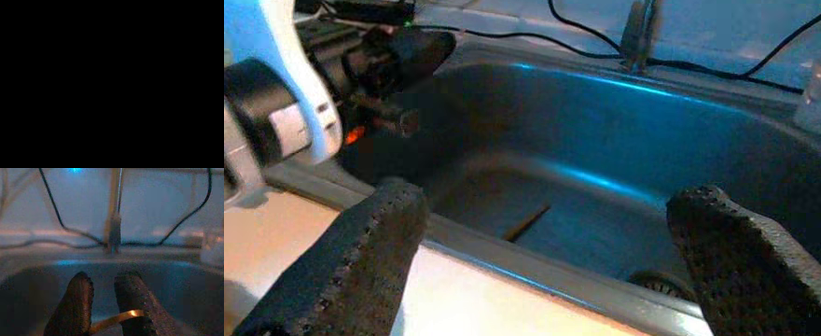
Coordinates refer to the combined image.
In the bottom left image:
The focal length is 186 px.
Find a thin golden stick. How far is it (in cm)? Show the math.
Location: (117, 319)
Edge pixels: (89, 330), (143, 310)
Apparent size = sqrt((143 - 89)^2 + (330 - 310)^2) = 58 px
Actual size: about 2.1 cm
Distance = focal length * actual size / apparent size = 186 * 2.1 / 58 = 6.7 cm
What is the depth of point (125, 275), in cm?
8.9
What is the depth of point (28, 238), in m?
0.47
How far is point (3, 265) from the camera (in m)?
0.38
